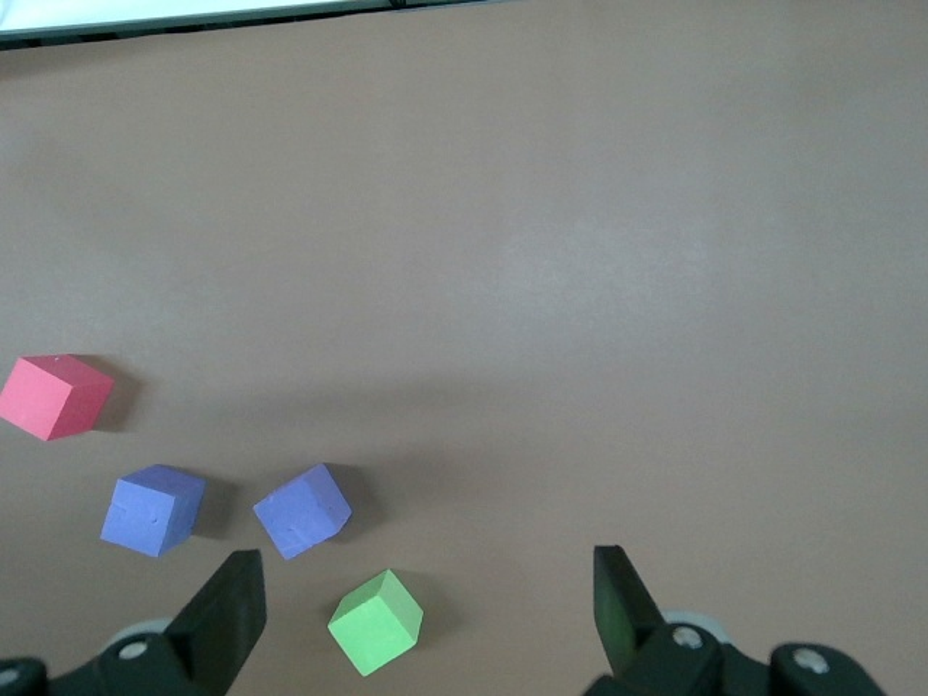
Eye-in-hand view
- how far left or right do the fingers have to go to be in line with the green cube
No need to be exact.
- Left: 7 cm
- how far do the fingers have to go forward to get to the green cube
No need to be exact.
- Approximately 33 cm
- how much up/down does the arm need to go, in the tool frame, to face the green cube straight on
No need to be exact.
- Down: 23 cm
